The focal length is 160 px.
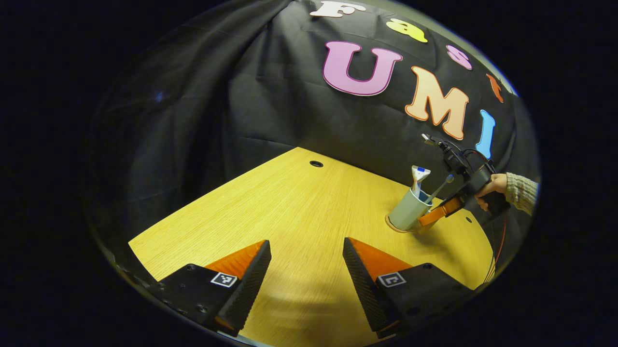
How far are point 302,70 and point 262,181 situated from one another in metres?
0.525

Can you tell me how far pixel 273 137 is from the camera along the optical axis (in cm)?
62.0

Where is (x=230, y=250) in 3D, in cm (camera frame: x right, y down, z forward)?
(-11.1, 11.9, 17.5)

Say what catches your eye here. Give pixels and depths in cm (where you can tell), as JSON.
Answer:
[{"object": "white toothpaste tube", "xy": [418, 175], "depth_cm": 27.6}, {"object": "wooden table", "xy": [289, 207], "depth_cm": 30.6}, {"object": "thin tan coaster", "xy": [391, 225], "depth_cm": 31.2}, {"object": "grey-green cup", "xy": [408, 211], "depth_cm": 28.6}, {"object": "pale toothbrush", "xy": [442, 187]}]

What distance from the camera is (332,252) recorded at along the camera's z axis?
22.0cm

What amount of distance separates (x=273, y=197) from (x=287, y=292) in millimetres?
219

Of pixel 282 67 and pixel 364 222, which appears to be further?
pixel 282 67

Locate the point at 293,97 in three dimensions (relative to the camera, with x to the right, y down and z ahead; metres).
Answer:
(-0.059, -0.364, 0.551)

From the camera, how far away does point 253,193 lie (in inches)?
12.43

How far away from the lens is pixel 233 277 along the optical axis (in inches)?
2.64

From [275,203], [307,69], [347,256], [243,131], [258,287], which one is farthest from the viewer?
[243,131]

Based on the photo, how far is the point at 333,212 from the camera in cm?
32.4

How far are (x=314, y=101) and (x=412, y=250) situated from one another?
635mm

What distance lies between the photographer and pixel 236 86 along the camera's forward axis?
1.658 ft

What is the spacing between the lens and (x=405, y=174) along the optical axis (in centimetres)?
57.6

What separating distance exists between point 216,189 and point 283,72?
1.877 feet

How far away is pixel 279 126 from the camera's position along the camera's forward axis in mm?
604

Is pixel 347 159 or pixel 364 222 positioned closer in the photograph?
pixel 364 222
